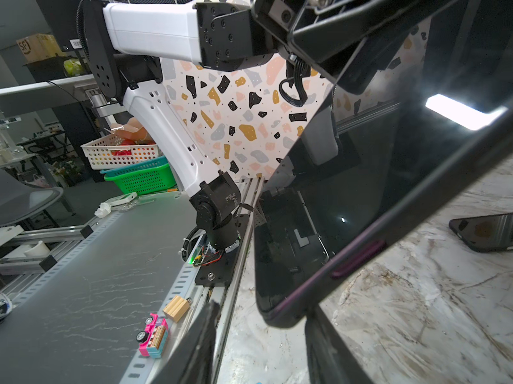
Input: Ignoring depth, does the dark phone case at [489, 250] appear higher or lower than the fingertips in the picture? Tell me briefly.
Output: In the picture, the dark phone case at [489, 250] appears higher than the fingertips.
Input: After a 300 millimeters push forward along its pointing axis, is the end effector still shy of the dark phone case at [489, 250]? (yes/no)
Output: No
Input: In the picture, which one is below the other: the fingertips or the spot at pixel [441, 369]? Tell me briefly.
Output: In the picture, the spot at pixel [441, 369] is below the fingertips.
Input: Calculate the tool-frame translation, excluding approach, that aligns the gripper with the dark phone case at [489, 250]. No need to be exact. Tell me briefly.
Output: Move 365 millimeters right and 147 millimeters down.
